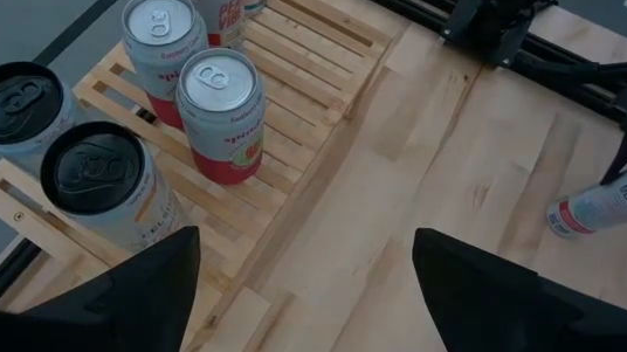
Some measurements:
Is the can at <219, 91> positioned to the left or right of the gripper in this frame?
left

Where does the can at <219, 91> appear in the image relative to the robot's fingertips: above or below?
above

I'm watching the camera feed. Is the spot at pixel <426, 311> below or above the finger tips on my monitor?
below

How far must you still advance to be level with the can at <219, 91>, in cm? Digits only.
17.0

